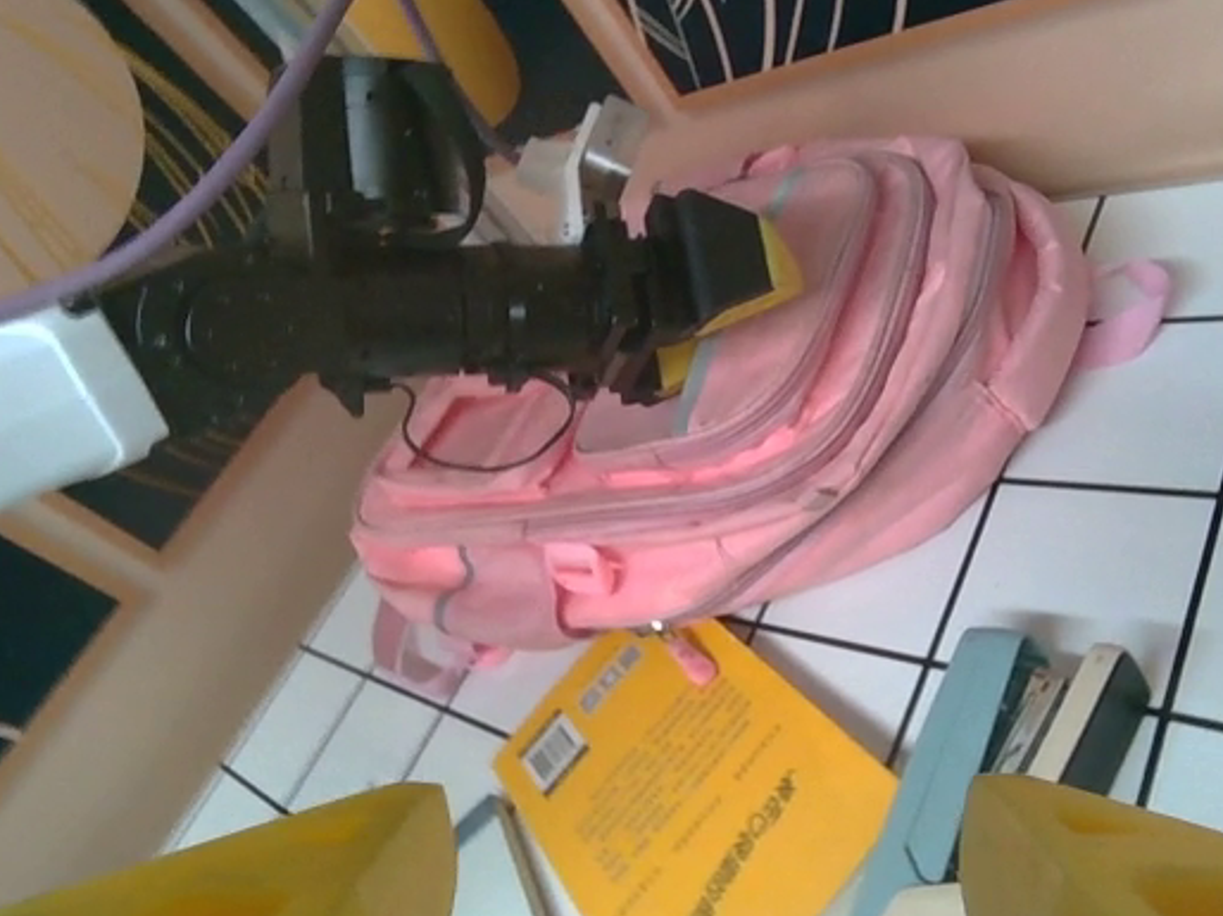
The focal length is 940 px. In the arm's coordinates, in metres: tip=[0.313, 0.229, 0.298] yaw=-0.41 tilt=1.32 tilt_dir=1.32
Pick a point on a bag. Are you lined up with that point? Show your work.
Bag: at (879, 353)
Spot straight below the gripper: below the image
Gap right in the image ≈ -0.017 m
Gap up in the image ≈ 0.310 m
Image right, in the arm's axes = (cos(yaw), sin(yaw)) = (cos(-0.41), sin(-0.41)) = (0.917, -0.399)
Image up, in the arm's axes = (-sin(yaw), cos(yaw)) = (0.399, 0.917)
Move = gap right * image right + gap up * image up = -0.017 * (0.917, -0.399) + 0.310 * (0.399, 0.917) = (0.108, 0.291) m
Goal = tip + move = (0.313, 0.229) + (0.108, 0.291) = (0.421, 0.520) m
Distance to move = sqrt(0.108^2 + 0.291^2) = 0.310 m
Lined up (within 0.02 m)? 0.310 >= 0.02, so no
